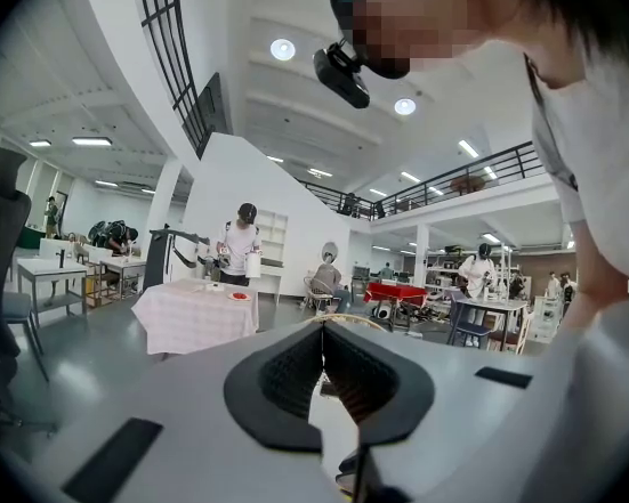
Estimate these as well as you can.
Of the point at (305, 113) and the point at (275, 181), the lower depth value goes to the point at (275, 181).
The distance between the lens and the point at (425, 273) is 3.8 meters.
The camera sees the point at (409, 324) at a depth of 2.8 meters.
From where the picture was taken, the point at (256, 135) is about 5.9 meters away.
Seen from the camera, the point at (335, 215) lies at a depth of 4.3 meters.
